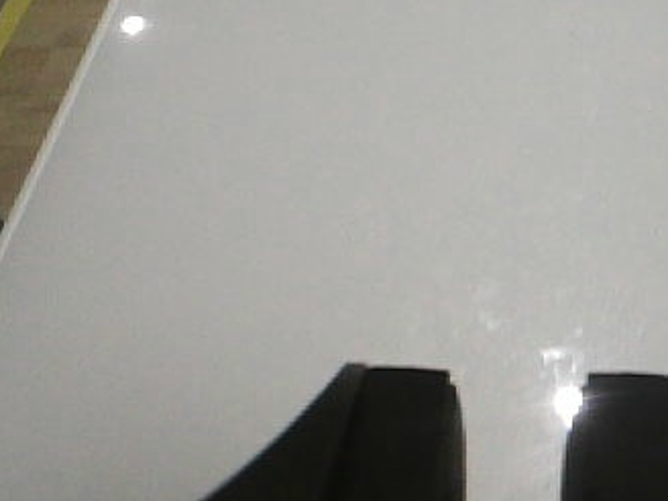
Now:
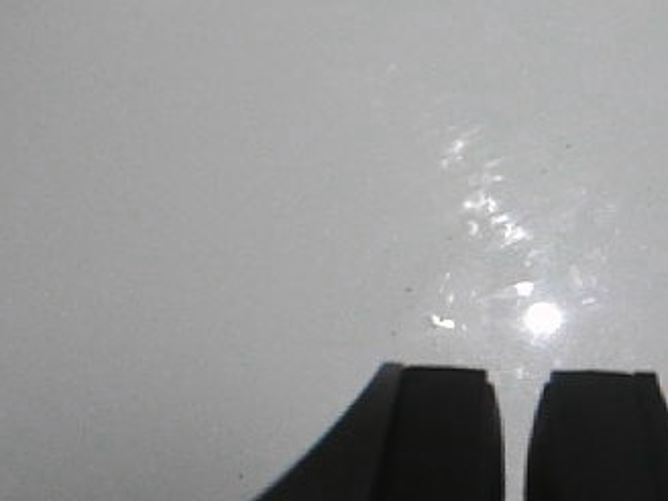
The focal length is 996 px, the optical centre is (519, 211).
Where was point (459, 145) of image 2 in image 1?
hidden
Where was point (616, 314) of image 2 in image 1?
out of view
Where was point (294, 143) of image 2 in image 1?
hidden
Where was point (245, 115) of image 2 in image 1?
[246, 430]
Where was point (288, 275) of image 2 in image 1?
out of view
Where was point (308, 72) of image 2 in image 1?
[307, 375]
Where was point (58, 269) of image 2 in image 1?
out of view
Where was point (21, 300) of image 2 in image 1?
out of view
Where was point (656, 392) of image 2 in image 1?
on the gripper
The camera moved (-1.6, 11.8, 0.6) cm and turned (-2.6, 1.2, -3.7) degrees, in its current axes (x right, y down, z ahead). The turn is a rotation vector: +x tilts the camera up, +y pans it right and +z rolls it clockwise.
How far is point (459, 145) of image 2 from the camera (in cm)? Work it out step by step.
In image 1: hidden, so can't triangulate
Depth ≈ 45.1 cm
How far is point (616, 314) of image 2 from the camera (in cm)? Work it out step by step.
In image 1: out of view, so can't triangulate
Depth ≈ 39.3 cm
